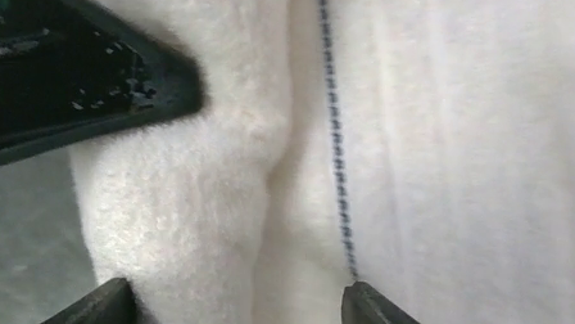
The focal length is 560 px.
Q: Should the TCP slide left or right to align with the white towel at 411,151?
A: Right, judging by the image.
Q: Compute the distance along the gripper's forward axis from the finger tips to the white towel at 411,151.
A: Estimated 2.7 centimeters.
